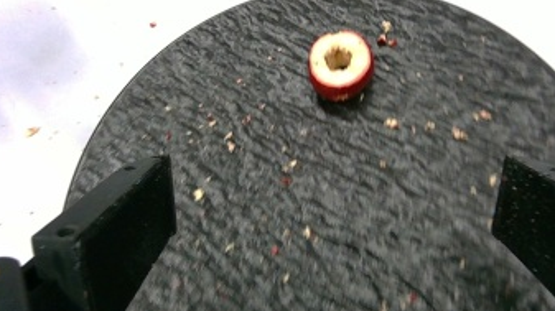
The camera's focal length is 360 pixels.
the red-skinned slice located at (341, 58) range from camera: 6.1 inches
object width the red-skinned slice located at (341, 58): 1.1 inches
